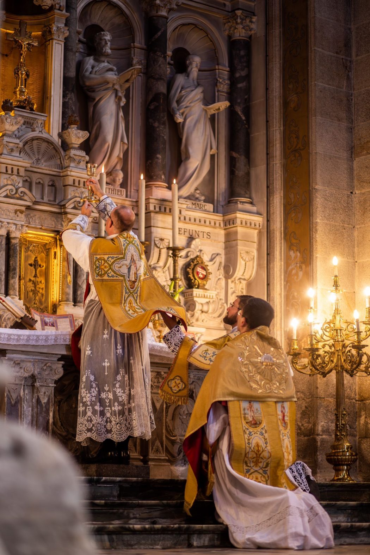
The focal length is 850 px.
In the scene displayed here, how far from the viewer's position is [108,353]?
545 cm

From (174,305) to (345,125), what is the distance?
16.3 feet

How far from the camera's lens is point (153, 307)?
18.9 ft

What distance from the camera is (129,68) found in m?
9.22

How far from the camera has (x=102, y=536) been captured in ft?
13.9

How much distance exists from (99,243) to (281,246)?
14.7 ft

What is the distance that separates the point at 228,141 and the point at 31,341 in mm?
5386

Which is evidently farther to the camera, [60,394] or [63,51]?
[63,51]

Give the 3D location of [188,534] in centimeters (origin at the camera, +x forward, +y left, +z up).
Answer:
(453, -2, -137)

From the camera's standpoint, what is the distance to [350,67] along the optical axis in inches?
392

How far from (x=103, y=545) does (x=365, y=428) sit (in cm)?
549

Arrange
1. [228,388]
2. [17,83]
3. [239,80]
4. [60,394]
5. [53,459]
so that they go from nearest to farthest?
[53,459] → [228,388] → [60,394] → [17,83] → [239,80]

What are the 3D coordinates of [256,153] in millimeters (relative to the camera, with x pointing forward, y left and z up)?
(10219, -856, 1497)

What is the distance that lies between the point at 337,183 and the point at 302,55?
157 centimetres

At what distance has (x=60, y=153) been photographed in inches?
328

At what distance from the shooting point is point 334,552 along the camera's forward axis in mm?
4211

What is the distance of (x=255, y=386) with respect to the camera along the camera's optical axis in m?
5.05

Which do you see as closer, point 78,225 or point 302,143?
point 78,225

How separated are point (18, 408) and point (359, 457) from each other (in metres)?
4.70

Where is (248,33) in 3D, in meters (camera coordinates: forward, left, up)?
(10.30, -0.77, 2.96)

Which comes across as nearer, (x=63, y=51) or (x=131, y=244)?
(x=131, y=244)

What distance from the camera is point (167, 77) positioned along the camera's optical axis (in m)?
9.98

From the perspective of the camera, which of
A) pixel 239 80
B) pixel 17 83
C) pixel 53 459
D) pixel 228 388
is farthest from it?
pixel 239 80
